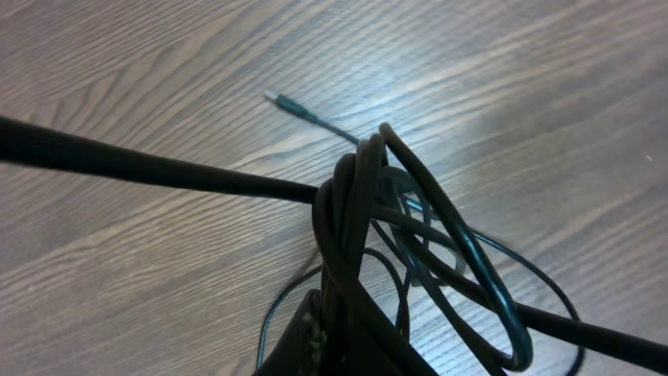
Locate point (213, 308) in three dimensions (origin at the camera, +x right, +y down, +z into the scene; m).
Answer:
(-0.110, 0.109, 0.307)

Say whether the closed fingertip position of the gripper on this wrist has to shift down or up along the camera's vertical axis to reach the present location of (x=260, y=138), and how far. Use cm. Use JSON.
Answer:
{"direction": "up", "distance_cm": 7.8}

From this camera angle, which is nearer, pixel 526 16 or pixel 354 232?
pixel 354 232

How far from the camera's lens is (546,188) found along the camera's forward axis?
28.5 centimetres

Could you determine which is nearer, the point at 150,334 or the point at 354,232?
the point at 354,232

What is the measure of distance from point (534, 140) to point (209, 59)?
0.950 ft

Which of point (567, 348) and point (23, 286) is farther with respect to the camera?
point (23, 286)

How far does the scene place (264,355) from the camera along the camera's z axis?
1.003 feet

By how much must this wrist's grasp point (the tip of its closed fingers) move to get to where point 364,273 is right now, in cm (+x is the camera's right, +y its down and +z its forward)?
(2.7, 4.0, 20.2)

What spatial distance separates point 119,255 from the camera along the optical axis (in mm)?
311

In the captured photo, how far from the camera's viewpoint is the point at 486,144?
287 millimetres

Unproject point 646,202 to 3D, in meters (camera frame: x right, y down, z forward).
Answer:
(0.260, 0.011, 0.280)

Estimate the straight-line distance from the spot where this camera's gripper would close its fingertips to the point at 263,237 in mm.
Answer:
216

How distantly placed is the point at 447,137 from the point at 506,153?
0.052 metres

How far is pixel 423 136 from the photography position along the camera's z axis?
0.950 ft

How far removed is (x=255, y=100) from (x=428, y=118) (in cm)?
15.1

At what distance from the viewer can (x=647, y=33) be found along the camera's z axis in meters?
0.275

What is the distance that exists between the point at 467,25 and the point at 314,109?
146mm

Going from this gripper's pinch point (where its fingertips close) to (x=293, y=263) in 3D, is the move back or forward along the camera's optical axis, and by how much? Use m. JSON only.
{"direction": "forward", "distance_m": 0.205}

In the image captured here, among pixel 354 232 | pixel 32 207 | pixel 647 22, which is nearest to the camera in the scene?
pixel 354 232

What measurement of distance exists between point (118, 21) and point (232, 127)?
0.143m

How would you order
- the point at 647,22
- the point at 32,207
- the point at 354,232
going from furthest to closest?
the point at 32,207, the point at 647,22, the point at 354,232

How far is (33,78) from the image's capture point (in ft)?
1.017

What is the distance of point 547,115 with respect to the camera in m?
0.283

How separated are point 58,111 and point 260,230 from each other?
0.217 meters

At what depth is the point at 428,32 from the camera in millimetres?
286

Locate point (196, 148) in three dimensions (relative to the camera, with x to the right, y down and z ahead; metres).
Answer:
(-0.123, -0.036, 0.302)
